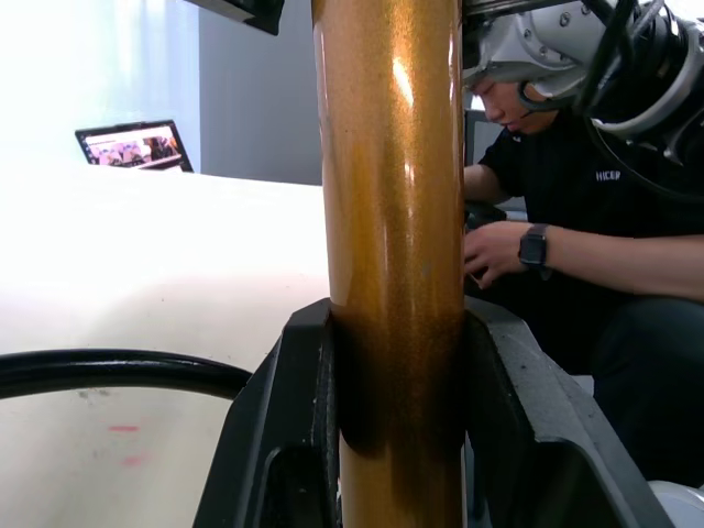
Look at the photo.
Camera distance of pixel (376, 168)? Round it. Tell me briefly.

Looks like 8 centimetres.

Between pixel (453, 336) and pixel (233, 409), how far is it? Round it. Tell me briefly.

~4 centimetres

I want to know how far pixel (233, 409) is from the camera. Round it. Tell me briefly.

Pixel (233, 409) sits about 6 centimetres away.

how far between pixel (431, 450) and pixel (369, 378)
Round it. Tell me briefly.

2 centimetres or so.

